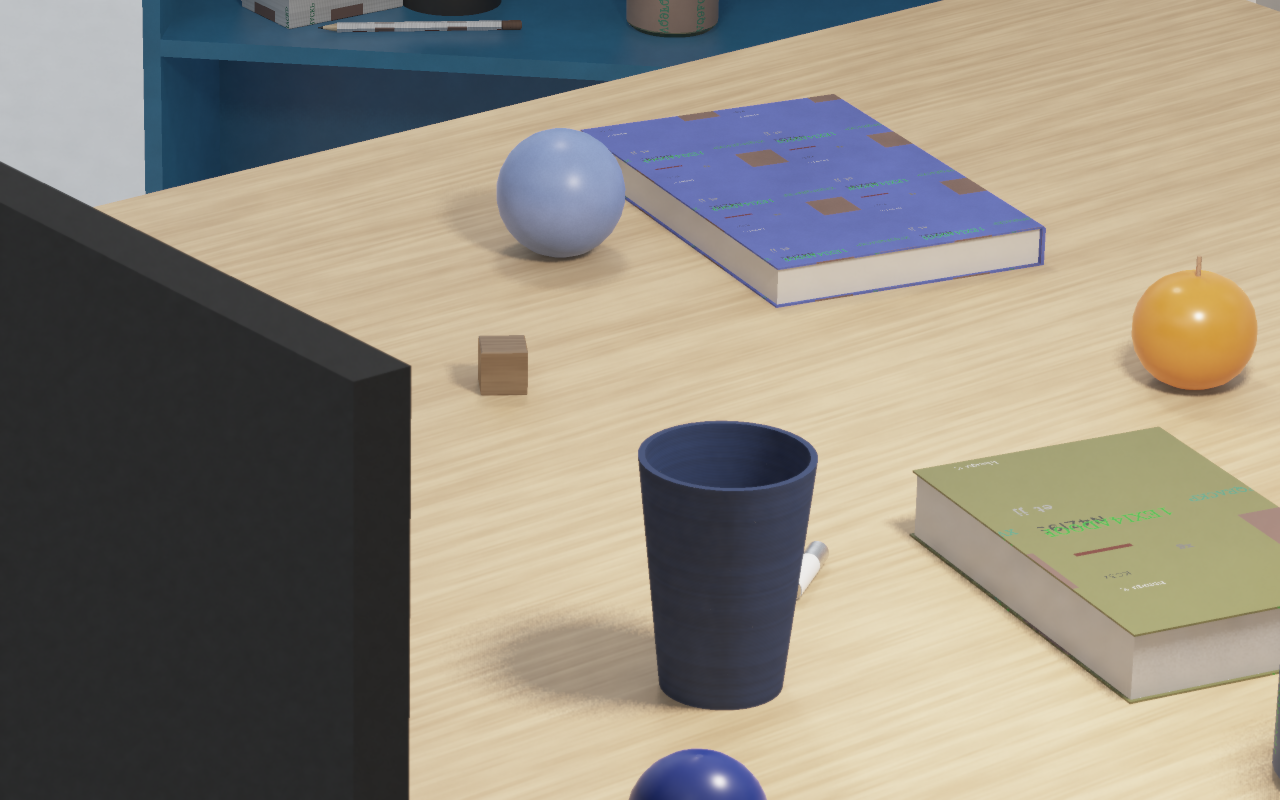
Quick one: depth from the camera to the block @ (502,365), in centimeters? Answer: roughly 242 cm
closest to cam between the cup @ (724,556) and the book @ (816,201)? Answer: the cup
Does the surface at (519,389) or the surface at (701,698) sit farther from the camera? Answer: the surface at (519,389)
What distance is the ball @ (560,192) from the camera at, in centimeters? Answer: roughly 257 cm
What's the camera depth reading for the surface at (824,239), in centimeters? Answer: roughly 258 cm
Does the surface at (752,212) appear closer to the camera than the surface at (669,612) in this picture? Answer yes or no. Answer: no
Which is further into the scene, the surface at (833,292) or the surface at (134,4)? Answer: the surface at (134,4)
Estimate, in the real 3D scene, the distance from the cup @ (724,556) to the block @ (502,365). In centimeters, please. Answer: roughly 37 cm
